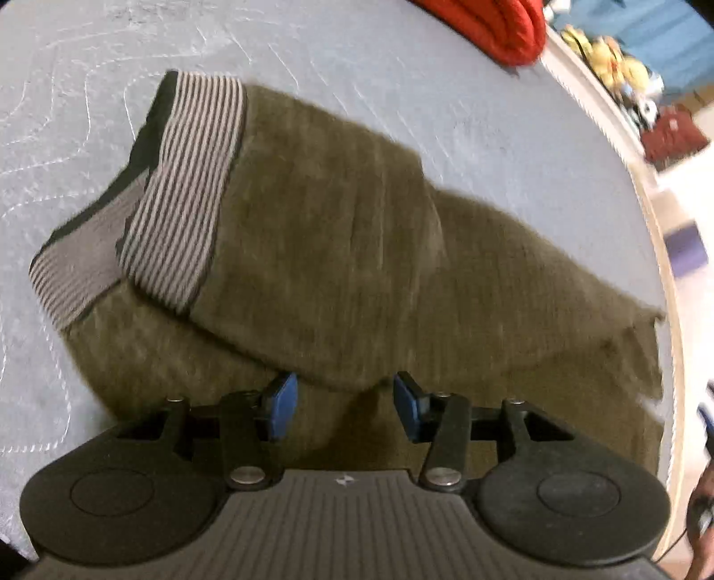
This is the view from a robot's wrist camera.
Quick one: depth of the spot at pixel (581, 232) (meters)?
0.414 m.

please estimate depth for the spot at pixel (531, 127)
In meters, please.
0.467 m.

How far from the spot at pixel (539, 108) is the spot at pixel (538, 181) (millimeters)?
346 mm.

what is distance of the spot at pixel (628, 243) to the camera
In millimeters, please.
582 mm.

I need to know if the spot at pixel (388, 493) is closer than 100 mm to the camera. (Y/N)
Y.

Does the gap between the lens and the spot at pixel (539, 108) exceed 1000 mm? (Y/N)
N.

